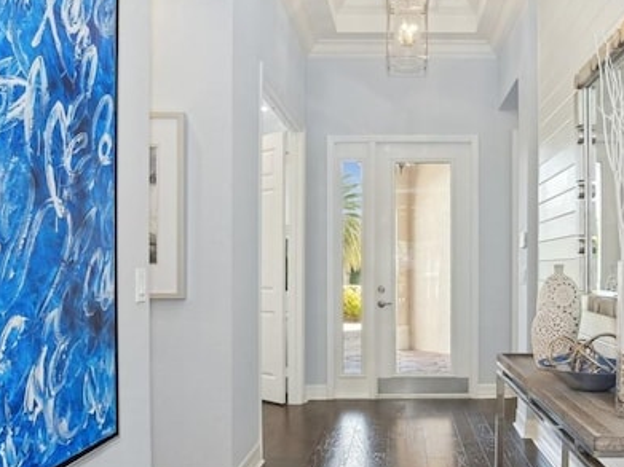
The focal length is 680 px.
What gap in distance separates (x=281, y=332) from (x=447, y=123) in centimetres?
231

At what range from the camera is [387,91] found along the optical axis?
19.5 feet

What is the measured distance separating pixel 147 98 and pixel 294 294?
11.4 ft

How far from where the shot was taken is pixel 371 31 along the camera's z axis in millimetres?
5645

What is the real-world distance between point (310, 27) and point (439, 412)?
3.24 m

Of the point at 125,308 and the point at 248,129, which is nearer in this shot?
the point at 125,308

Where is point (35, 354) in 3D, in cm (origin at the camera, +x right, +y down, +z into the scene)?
(-63, 28, 159)

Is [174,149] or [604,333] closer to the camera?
[604,333]

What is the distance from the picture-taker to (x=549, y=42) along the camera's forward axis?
12.9 feet

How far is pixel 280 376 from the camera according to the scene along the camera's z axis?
18.4 ft

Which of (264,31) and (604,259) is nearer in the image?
(604,259)

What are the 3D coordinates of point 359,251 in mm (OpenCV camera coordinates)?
(426, 156, 5935)

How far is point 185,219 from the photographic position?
11.2 ft

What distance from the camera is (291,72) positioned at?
5267mm

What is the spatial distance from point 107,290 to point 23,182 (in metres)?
0.51

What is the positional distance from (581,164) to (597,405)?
143 centimetres

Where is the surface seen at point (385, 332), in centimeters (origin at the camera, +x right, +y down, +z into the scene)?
(65, 87, 590)

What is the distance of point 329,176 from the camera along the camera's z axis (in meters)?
5.93

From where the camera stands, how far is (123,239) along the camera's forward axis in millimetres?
2129

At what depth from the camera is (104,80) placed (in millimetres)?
1977

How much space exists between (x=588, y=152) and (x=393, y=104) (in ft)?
9.87

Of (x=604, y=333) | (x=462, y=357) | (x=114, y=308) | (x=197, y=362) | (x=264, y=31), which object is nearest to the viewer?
(x=114, y=308)

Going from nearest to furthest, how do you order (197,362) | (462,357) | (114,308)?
(114,308), (197,362), (462,357)
